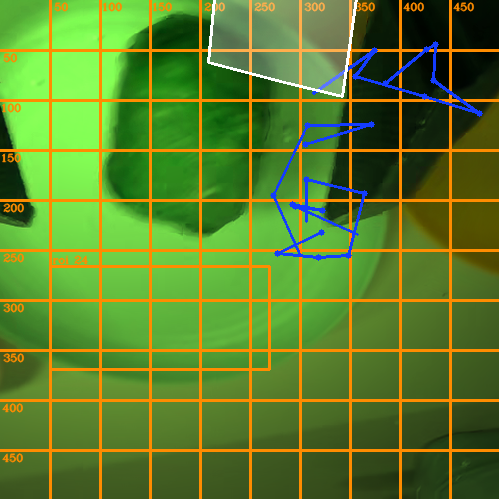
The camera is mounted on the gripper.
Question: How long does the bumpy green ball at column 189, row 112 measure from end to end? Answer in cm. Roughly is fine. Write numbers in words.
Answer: six centimetres

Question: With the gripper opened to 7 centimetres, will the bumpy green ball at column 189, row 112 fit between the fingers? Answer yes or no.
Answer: yes

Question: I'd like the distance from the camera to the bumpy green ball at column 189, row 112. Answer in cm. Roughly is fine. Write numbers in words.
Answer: ten centimetres

